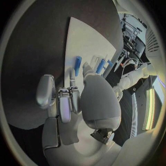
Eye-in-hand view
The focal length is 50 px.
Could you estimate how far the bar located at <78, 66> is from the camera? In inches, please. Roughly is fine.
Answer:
Somewhere near 5 inches.
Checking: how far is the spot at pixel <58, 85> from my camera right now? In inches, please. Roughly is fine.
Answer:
About 5 inches from the camera.
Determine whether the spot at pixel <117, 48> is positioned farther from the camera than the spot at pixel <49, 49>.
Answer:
Yep.
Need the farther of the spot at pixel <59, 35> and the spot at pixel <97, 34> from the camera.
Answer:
It's the spot at pixel <97, 34>.
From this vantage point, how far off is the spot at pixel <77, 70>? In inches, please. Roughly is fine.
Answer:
About 5 inches.
